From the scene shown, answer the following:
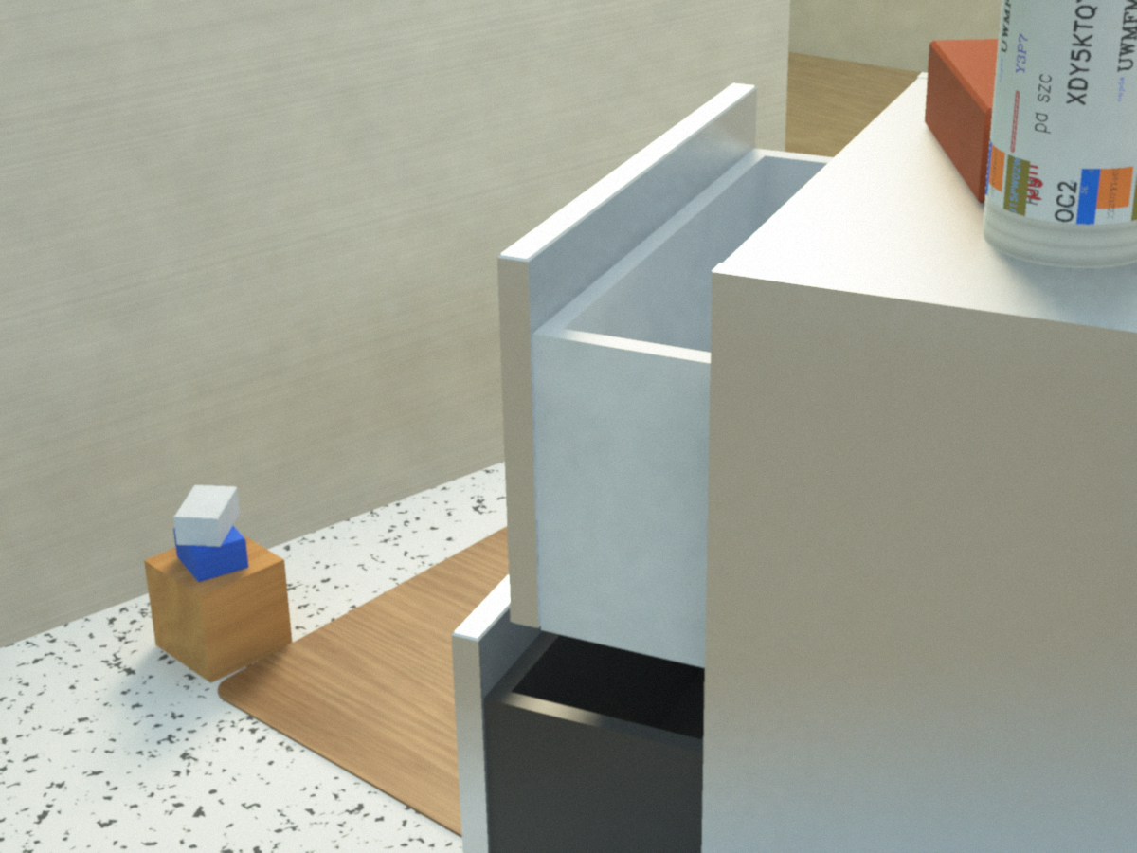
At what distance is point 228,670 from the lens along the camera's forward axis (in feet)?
3.251

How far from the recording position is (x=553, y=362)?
65.6 cm

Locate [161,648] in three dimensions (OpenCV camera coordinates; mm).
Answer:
(-223, 122, 1016)

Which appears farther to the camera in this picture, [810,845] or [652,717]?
[652,717]

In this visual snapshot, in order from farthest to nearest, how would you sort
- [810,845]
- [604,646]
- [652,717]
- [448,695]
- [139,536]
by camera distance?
[139,536], [448,695], [652,717], [604,646], [810,845]

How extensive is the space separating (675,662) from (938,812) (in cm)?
28.7

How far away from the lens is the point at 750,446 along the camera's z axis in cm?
62.0

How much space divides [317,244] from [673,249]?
0.579 metres

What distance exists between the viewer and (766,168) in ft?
2.747

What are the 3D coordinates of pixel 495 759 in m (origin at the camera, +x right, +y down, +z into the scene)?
(-0.030, 0.134, 0.746)

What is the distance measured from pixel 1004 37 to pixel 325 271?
0.769m

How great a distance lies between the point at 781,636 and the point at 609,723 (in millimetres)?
101

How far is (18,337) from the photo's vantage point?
1.162 metres

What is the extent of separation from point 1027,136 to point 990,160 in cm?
2.4

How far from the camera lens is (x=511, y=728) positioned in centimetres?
73.5

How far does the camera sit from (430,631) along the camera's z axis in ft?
3.360

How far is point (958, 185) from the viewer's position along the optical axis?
674 millimetres

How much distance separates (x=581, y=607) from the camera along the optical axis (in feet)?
2.283

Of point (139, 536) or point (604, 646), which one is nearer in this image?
point (604, 646)

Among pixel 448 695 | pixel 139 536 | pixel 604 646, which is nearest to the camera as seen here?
pixel 604 646

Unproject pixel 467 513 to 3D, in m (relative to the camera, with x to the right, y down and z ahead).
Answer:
(-0.063, 0.054, 1.150)

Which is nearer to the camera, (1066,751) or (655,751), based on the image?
(1066,751)

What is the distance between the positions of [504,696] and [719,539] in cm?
14.0
